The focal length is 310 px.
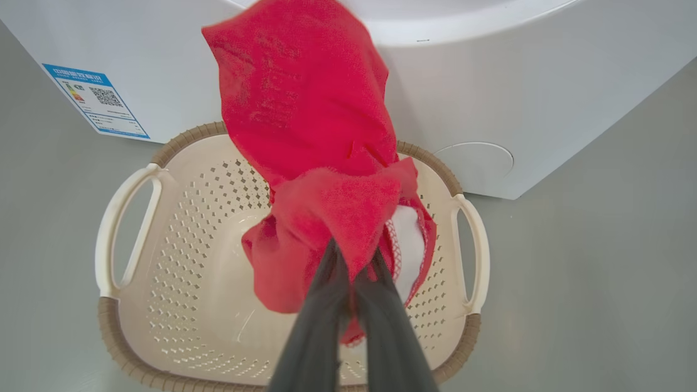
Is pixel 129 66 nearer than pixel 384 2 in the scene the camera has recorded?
No

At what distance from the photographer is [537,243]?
43.7cm

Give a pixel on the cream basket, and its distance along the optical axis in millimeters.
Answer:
(167, 269), 296 millimeters

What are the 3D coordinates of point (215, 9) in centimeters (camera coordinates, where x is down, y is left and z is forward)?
(-14.3, 10.3, 23.1)

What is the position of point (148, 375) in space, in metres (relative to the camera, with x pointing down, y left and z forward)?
(0.115, 0.128, 0.199)

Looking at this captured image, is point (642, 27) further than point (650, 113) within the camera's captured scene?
No

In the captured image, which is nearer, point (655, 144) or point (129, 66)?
point (129, 66)

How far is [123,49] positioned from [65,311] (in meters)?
0.277

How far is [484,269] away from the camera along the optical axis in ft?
0.784

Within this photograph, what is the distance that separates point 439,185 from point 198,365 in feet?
0.863

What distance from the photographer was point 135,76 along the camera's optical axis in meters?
0.301

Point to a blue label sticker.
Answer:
(97, 99)

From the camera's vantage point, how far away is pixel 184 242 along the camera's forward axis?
0.327 metres

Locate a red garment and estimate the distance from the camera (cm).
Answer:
[311,132], 20.9 cm

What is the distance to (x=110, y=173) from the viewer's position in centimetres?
40.2

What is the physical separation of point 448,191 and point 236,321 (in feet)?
0.863

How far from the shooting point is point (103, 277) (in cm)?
21.8

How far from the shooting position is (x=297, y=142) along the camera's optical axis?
210 millimetres

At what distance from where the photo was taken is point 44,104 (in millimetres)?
424

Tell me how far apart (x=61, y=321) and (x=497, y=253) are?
51.9cm
